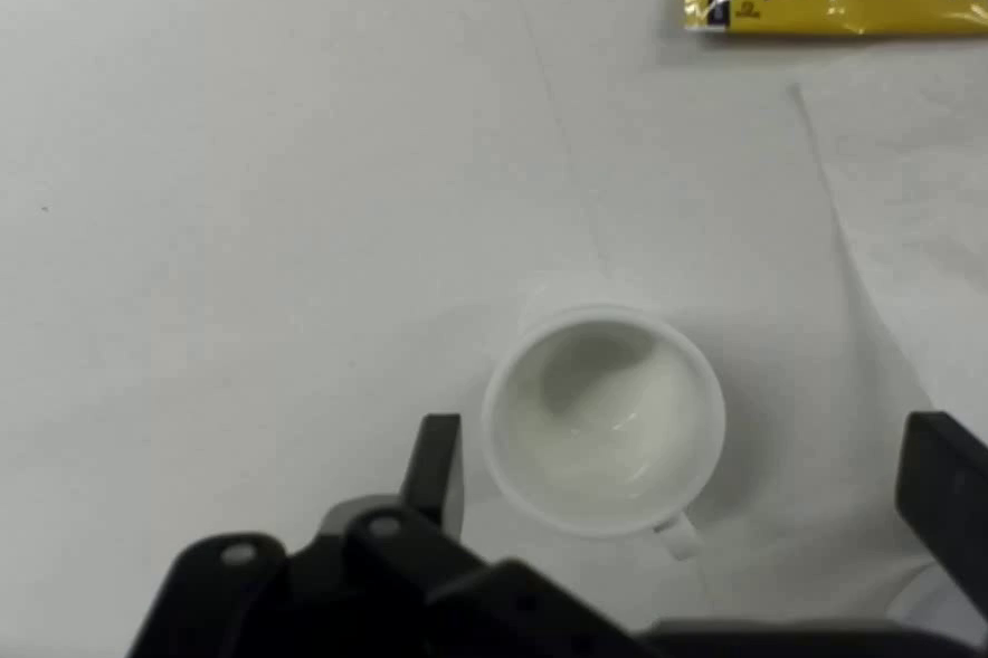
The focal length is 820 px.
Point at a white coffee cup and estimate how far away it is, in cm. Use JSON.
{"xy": [602, 409], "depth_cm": 26.0}
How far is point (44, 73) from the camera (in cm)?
24.1
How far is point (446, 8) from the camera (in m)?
0.234
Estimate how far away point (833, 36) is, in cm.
23.3
